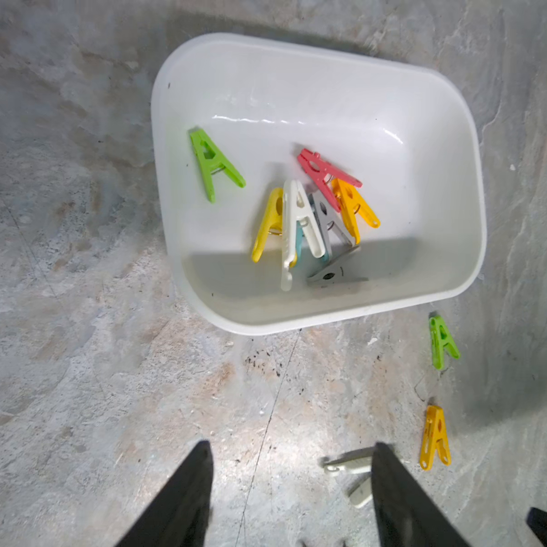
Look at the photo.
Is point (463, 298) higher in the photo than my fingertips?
yes

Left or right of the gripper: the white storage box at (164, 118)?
left

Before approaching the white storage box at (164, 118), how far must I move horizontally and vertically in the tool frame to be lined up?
7.0 cm left, 8.6 cm up

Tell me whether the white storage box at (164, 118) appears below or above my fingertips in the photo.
above

